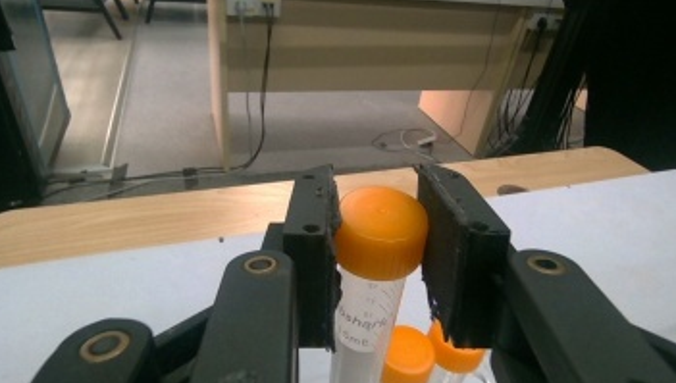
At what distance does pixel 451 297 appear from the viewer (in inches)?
3.21

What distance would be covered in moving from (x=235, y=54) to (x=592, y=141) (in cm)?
123.5

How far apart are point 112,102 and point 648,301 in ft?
7.43

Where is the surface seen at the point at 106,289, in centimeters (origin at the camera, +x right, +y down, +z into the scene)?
(-16.5, 7.0, 29.5)

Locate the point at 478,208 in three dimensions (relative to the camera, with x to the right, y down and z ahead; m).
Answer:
(0.029, 0.004, 0.085)

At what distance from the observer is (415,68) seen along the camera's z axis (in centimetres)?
161.9

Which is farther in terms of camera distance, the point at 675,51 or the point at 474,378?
the point at 675,51

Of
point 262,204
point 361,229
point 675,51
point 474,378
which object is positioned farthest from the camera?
point 675,51

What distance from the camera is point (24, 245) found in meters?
0.34

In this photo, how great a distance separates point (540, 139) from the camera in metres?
1.53

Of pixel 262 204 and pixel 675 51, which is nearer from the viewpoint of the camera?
pixel 262 204

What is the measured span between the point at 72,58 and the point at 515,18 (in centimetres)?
246.2

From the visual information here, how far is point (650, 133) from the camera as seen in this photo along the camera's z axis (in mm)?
1196

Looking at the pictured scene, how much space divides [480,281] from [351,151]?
186.0 centimetres

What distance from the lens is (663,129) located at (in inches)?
45.47

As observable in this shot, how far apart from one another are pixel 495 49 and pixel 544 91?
0.32 meters

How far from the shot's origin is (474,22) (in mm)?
1569

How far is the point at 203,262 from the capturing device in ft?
1.07

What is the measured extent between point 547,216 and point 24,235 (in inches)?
19.53

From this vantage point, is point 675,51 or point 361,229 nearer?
point 361,229

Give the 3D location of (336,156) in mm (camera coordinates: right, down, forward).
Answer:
(-9, -154, 1867)

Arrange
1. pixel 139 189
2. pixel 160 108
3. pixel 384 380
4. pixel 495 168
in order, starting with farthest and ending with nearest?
pixel 160 108
pixel 139 189
pixel 495 168
pixel 384 380

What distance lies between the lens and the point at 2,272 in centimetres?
29.7
